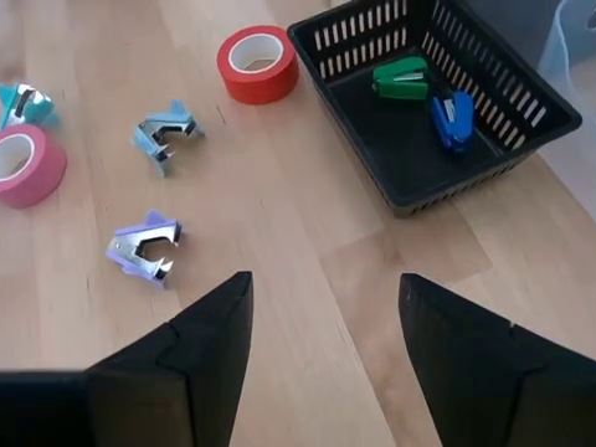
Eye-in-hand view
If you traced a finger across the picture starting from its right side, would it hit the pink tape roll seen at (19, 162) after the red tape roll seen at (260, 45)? Yes.
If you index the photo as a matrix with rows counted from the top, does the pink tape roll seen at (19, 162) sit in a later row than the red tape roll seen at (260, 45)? Yes.
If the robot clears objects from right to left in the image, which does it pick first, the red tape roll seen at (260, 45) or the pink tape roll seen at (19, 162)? The red tape roll.
